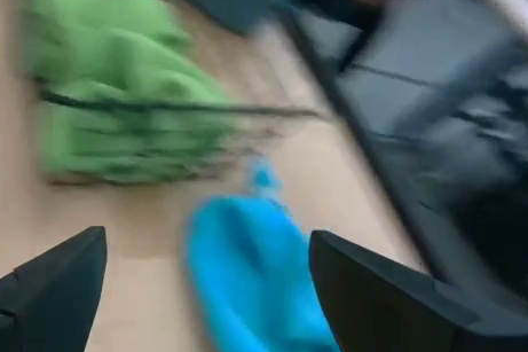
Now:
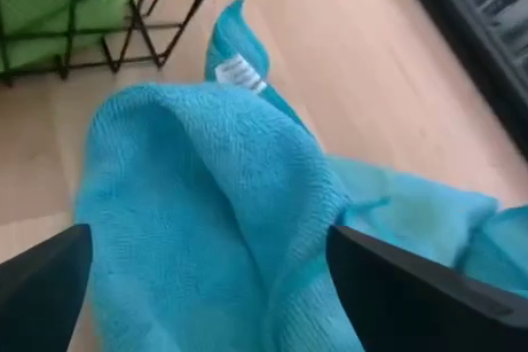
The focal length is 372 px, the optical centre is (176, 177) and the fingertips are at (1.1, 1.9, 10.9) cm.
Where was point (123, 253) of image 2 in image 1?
[214, 278]
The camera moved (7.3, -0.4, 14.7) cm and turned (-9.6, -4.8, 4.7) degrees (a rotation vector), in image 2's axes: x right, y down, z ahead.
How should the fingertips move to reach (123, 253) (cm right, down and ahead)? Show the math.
In image 1: (214, 278)
Lens distortion: small
With the camera's turn undone = (214, 278) rotated by (9.6, 4.8, -4.7) degrees = (250, 210)
Shift in x = 250 - 123 = 127 px
Pixels from centre = 250 - 176 = 74 px
Depth = (focal length × move right - pixels from centre × move ahead) / shift = (372 × 7.3 - 74 × 14.7) / 127 = (2715.6 - 1087.8) / 127 = 1627.8 / 127 = 12.8 cm
Right of the camera = (x - centre x) × depth / focal length = (123 - 176) × 12.8 / 372 = -1.8 cm
Down from the camera = (y - centre y) × depth / focal length = (253 - 177) × 12.8 / 372 = 2.6 cm
Offset = (right, down, depth) - fingertips = (-1.8, 2.6, 12.8) - (1.1, 1.9, 10.9) = (-2.9, 0.7, 1.9) cm
Between the fingers? maybe
